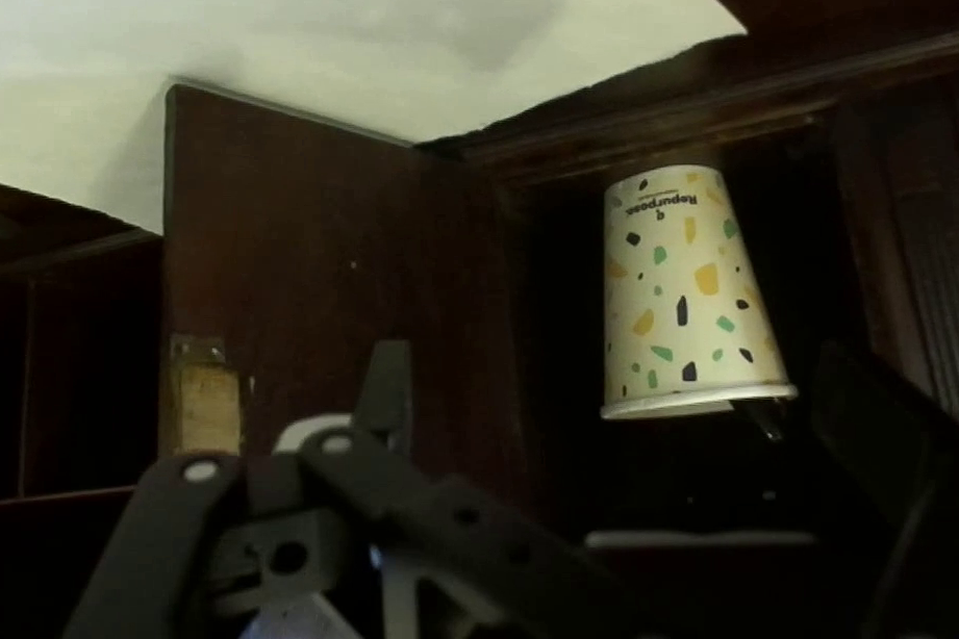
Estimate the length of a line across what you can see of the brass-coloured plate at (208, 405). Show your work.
Real span ≈ 2.2 cm
Edge pixels: (165, 394), (241, 394)
Apparent span = 241 - 165 = 76 px
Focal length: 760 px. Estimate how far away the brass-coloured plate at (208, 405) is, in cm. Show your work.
Distance = focal length * real span / apparent span = 760 * 2.2 / 76 = 22.0 cm
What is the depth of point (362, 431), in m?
0.120
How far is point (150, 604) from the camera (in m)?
0.083
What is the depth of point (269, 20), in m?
0.247
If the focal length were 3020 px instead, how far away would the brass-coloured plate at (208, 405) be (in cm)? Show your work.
Distance = focal length * real span / apparent span = 3020 * 2.2 / 76 = 87.4 cm
